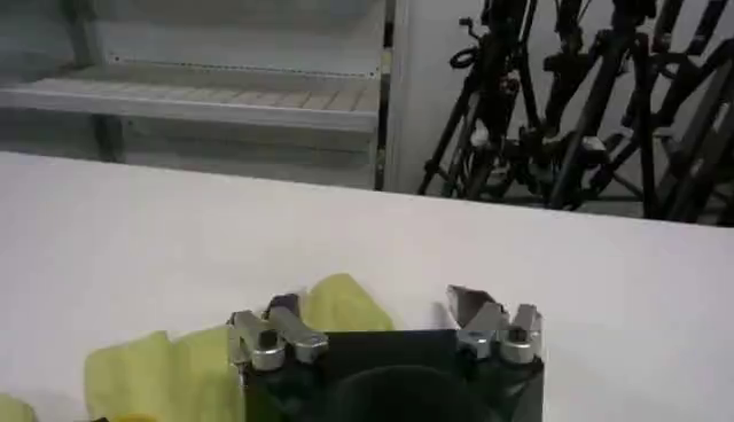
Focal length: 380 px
What's the range from the camera to the surface at (158, 110), in millimeters? 834 millimeters
does the surface at (678, 88) sit closer to the lens than the surface at (701, 317) does No
Tell me how far into the scene the surface at (159, 396) sits, measured from the camera. (in millimeters) 168 millimeters
